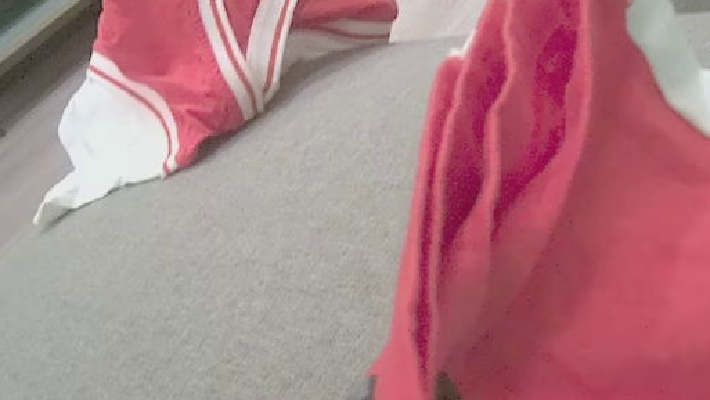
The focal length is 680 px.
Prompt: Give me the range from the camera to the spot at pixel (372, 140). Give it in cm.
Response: It's about 34.5 cm away.

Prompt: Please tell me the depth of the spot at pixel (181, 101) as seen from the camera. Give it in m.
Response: Around 0.429 m.

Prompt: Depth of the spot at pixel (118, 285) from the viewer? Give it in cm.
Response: Looks like 34.2 cm.

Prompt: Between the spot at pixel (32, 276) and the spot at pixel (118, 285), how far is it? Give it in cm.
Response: I'd say 9.8 cm.

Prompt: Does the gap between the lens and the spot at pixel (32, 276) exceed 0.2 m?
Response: yes

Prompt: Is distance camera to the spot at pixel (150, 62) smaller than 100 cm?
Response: yes

